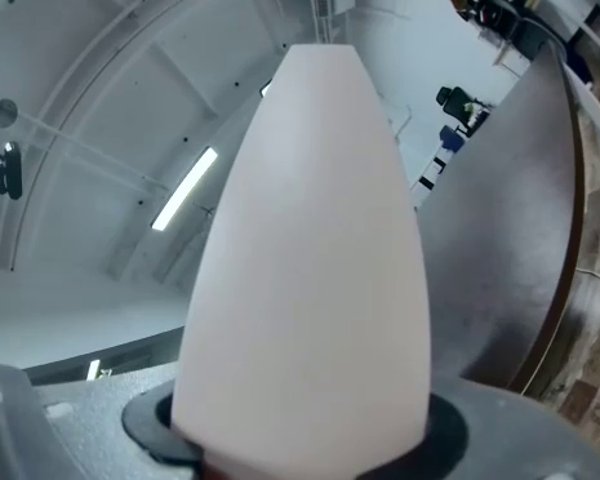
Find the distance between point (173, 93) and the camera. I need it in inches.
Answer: 72.0 in
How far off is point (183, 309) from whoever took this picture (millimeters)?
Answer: 3086 mm
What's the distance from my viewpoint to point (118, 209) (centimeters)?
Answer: 205.0 cm
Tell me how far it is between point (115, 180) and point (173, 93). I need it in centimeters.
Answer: 128.0 cm
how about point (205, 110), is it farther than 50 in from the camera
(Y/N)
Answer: Y
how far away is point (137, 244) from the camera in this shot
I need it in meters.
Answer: 2.355 m
